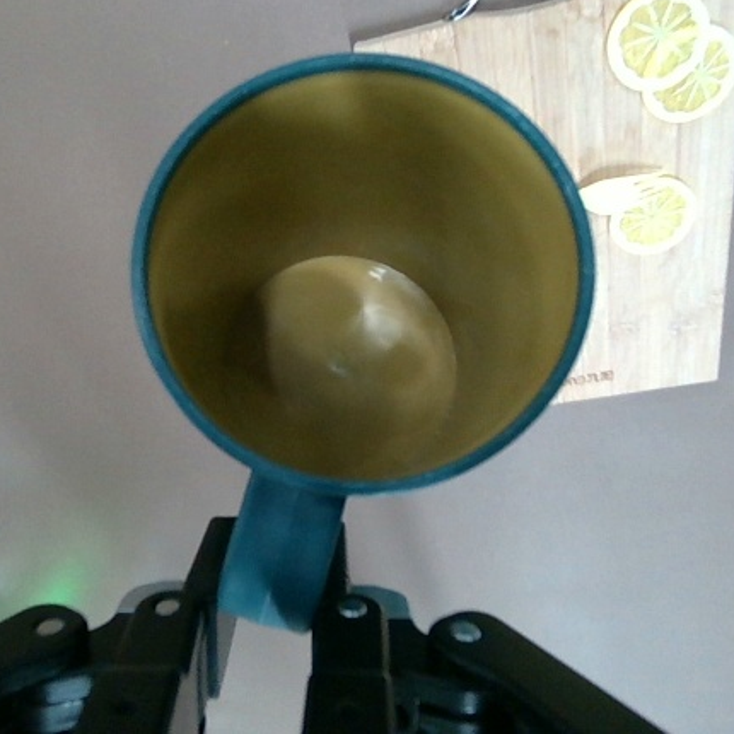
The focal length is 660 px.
Operator: What is the depth value of the teal cup?
Robot: 20.4 centimetres.
Operator: How much is the width of the teal cup?
Robot: 7.8 centimetres.
Operator: Range to the handle located at (287,528)?
Robot: 12.2 centimetres.
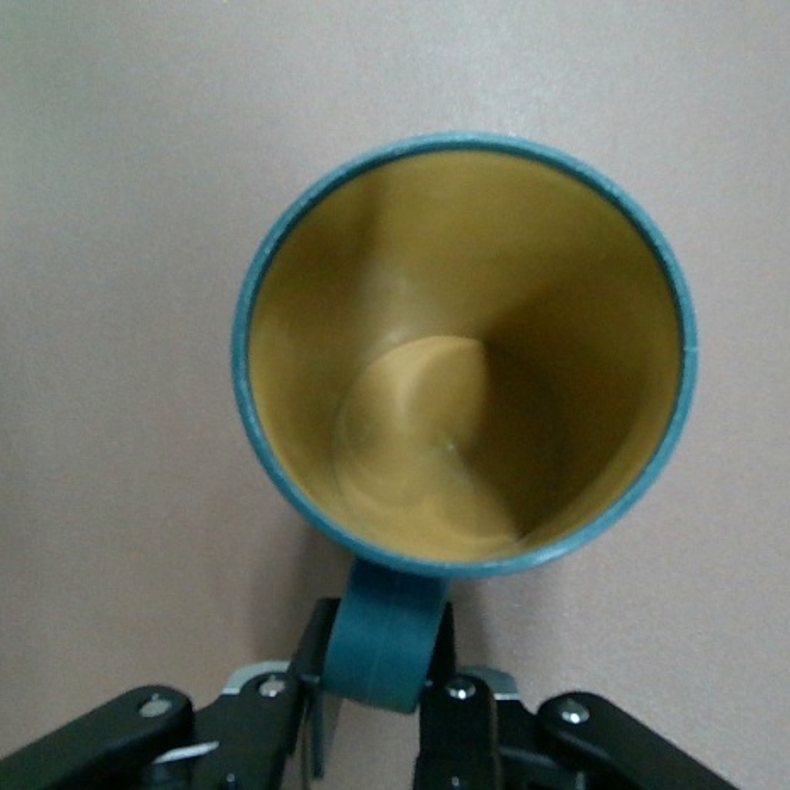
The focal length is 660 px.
Operator: What is the depth value of the cup?
Robot: 20.7 centimetres.
Operator: How much is the width of the cup?
Robot: 8.0 centimetres.
